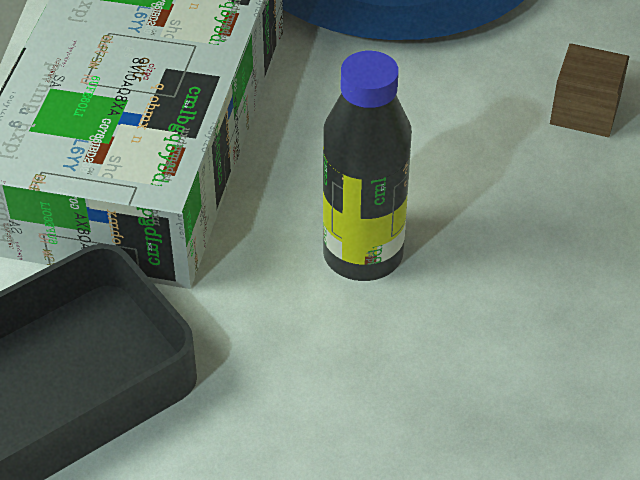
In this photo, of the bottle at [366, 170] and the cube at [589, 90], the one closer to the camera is the bottle.
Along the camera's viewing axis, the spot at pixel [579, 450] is 746 mm out.
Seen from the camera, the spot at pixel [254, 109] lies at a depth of 916 mm.
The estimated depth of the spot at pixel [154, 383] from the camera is 741 mm.
